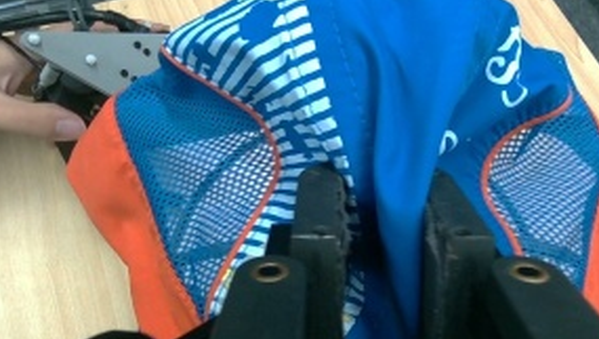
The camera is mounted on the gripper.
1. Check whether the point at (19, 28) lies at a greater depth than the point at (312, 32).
Yes.
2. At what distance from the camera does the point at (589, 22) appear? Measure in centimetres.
About 130.4 cm.
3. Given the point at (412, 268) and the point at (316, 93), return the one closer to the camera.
The point at (412, 268).
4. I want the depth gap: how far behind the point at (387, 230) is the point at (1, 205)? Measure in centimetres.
About 28.0 cm.
